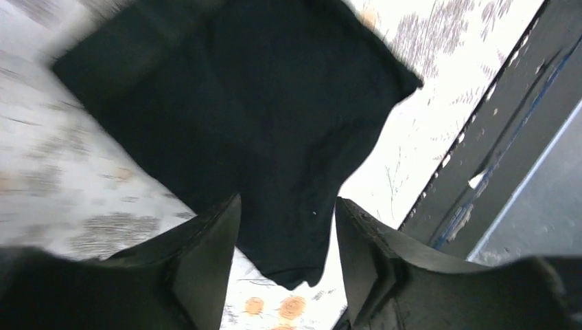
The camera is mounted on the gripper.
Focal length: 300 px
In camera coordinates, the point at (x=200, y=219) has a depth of 0.108 meters.
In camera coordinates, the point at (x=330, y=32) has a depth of 0.197 meters.
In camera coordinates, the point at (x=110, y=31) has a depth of 0.155 meters.
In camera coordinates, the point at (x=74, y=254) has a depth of 0.196 meters.
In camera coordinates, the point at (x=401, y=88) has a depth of 0.234 meters.
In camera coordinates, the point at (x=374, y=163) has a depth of 0.255 meters.
